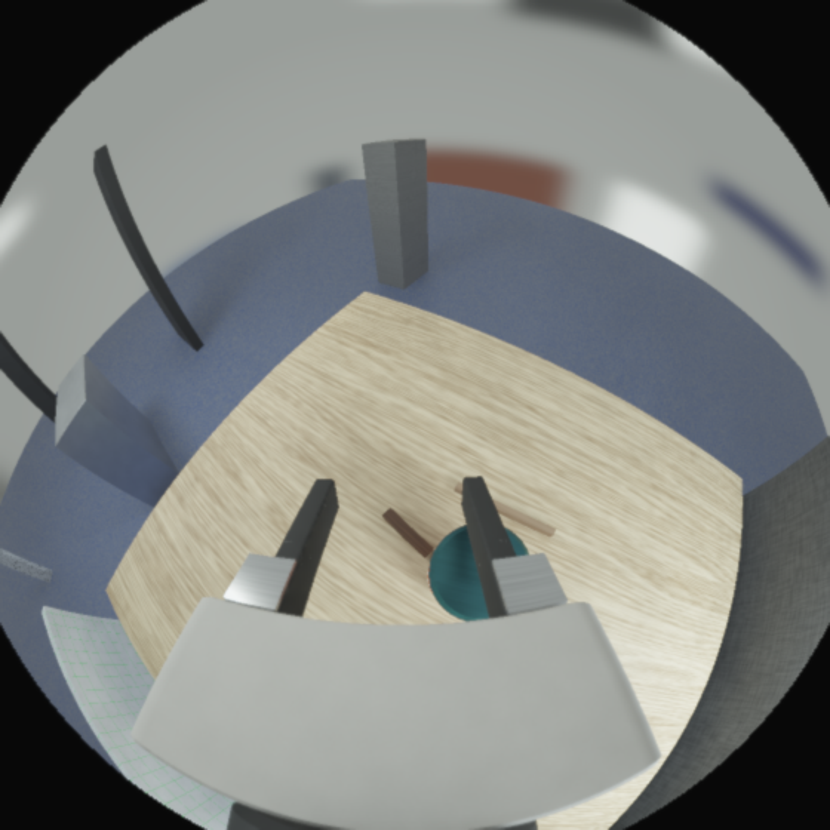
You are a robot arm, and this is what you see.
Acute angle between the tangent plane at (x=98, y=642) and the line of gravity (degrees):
0°
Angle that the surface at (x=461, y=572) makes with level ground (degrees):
0°
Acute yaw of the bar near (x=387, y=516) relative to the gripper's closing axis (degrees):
46°
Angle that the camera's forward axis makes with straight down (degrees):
33°
